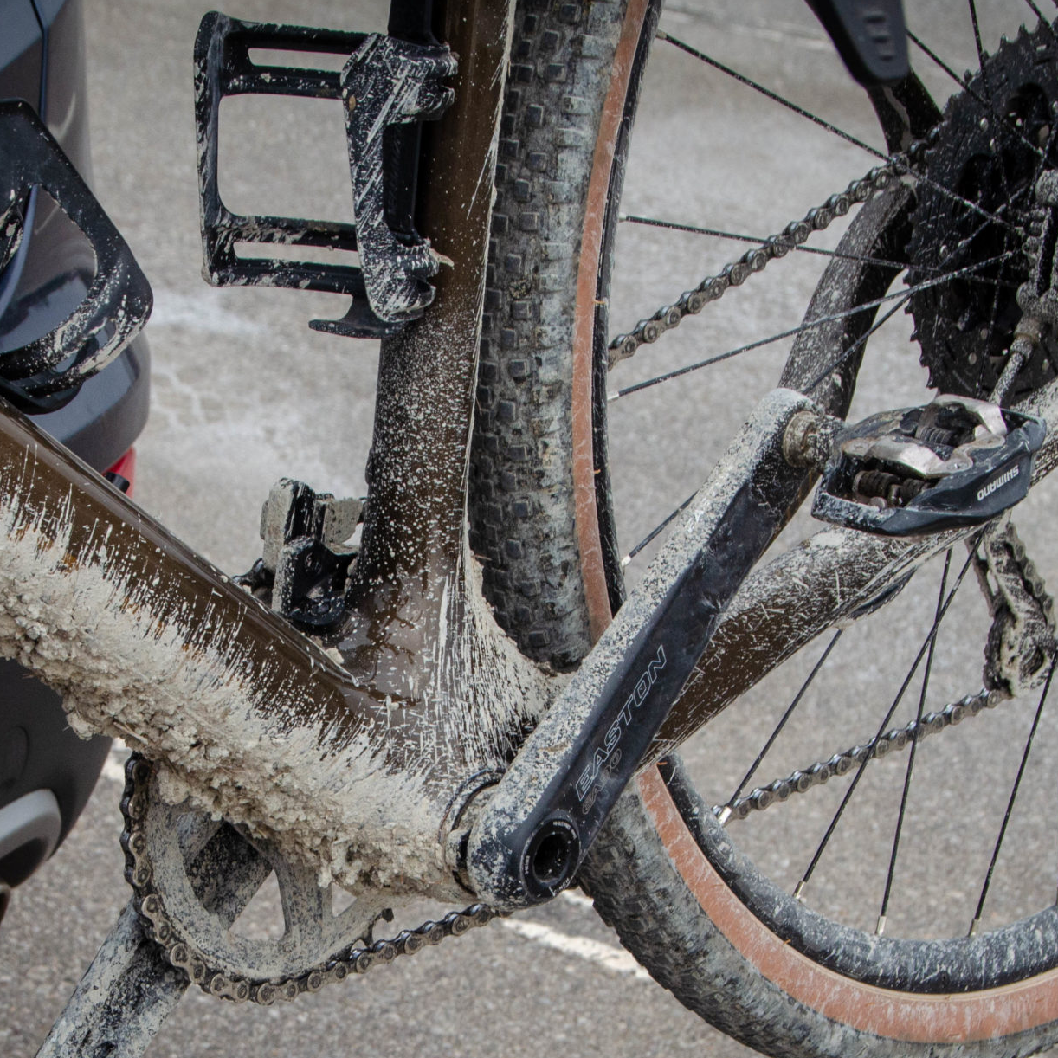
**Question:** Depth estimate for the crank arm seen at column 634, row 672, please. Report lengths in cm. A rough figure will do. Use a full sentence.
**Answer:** The crank arm seen at column 634, row 672 lies at roughly 82cm from the camera.

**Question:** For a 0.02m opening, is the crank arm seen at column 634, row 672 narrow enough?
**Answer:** no

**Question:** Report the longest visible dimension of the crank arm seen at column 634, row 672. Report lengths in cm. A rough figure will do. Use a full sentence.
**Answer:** The longest visible dimension of the crank arm seen at column 634, row 672 is 20cm.

